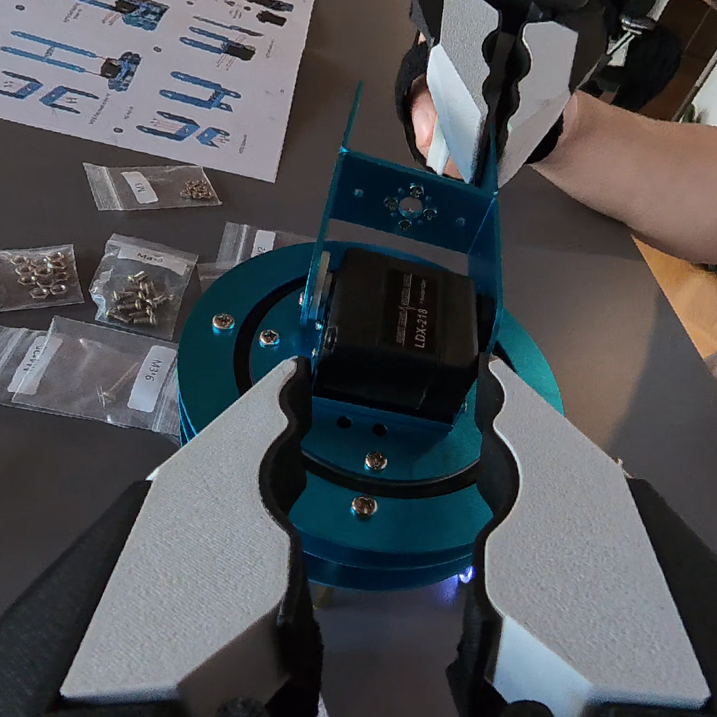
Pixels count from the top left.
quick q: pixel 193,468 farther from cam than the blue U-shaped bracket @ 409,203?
Nope.
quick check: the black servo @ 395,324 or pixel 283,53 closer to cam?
The black servo @ 395,324.
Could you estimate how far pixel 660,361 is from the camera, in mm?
About 328 mm.
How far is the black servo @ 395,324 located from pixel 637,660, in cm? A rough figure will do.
About 10 cm.
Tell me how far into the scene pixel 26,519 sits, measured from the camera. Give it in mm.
About 192 mm.
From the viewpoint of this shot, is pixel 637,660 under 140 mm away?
Yep.
